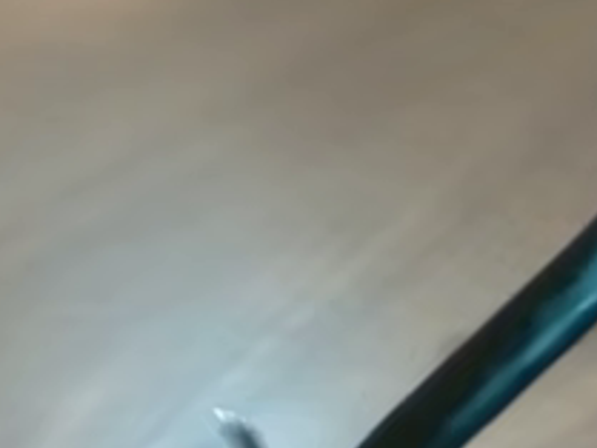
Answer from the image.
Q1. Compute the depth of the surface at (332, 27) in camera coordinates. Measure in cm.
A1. around 50.9 centimetres

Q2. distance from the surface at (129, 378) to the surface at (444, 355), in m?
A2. around 0.142 metres

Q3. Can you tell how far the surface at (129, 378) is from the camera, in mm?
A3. around 402 millimetres

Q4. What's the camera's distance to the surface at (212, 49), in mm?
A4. around 491 millimetres

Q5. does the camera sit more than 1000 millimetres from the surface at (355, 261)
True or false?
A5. false

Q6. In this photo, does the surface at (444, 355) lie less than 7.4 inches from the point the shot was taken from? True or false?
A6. false

